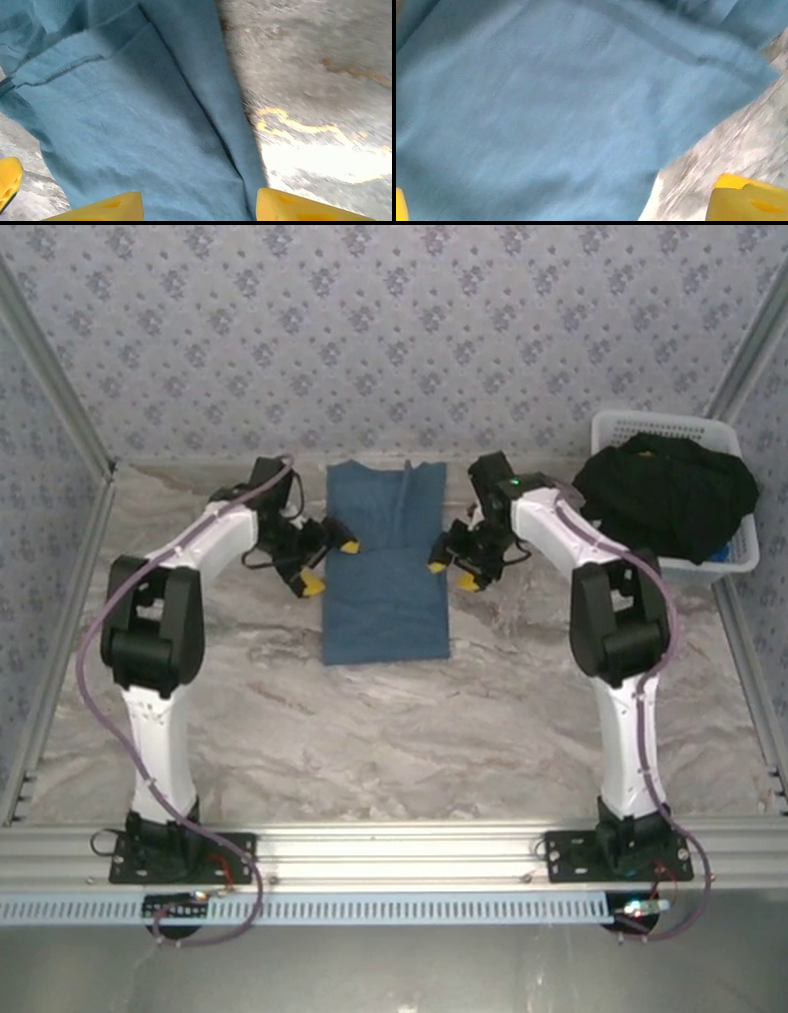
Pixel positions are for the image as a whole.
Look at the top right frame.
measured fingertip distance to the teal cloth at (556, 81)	6.4 centimetres
